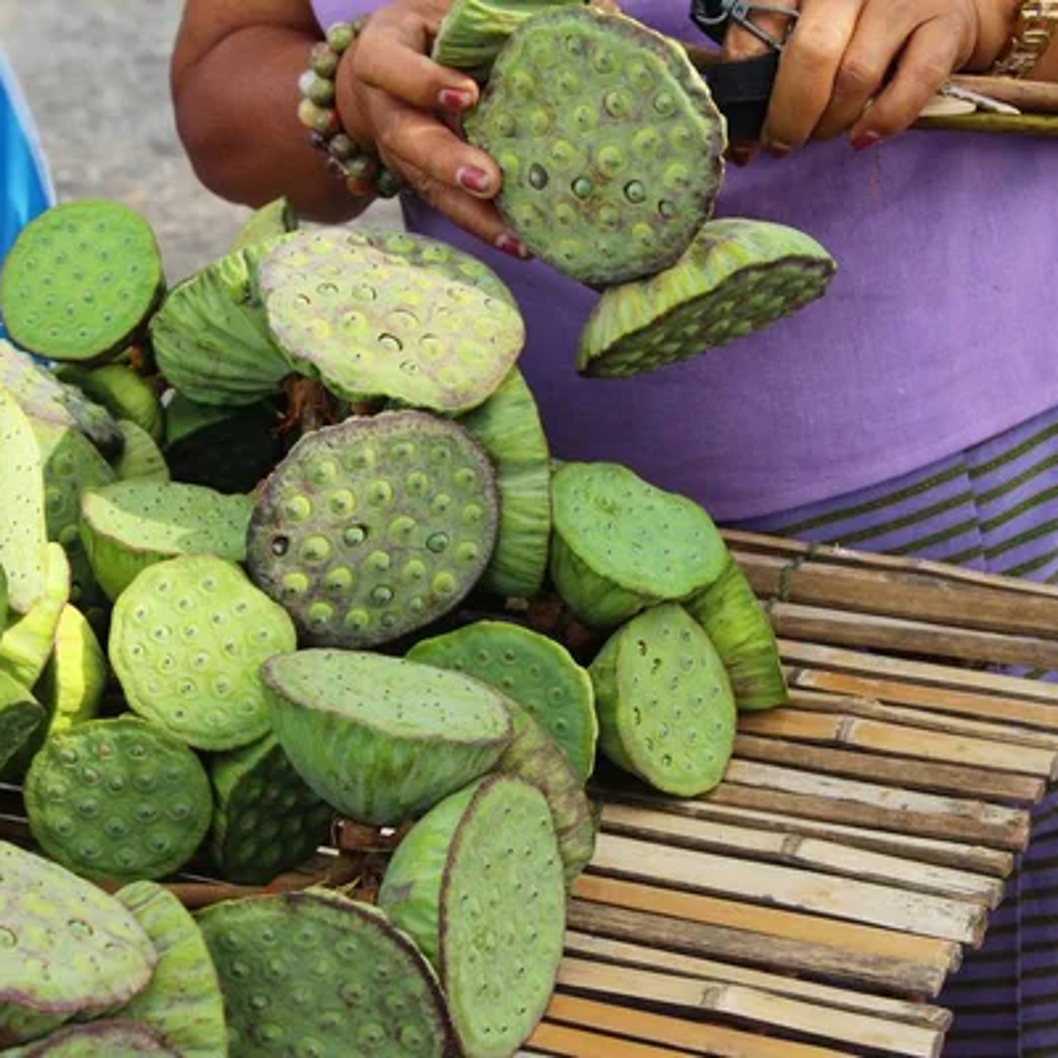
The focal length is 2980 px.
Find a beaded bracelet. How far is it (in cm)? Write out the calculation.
Pixel: (329, 117)
Edge pixels: (318, 43), (363, 197)
Size in the image = √((363 - 318)² + (197 - 43)²) = 160 px
Physical size ≈ 7.0 cm
Depth = focal length · physical size / size in the image = 2980 · 7.0 / 160 = 130.4 cm
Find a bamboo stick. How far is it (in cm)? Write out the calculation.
Pixel: (797, 853)
Edge pixels: (607, 815), (998, 890)
Size in the image = √((998 - 607)² + (890 - 815)²) = 398 px
Physical size ≈ 15.6 cm
Depth = focal length · physical size / size in the image = 2980 · 15.6 / 398 = 116.8 cm
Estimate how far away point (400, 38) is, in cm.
125.9
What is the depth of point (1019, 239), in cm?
133.5
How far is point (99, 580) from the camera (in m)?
1.210
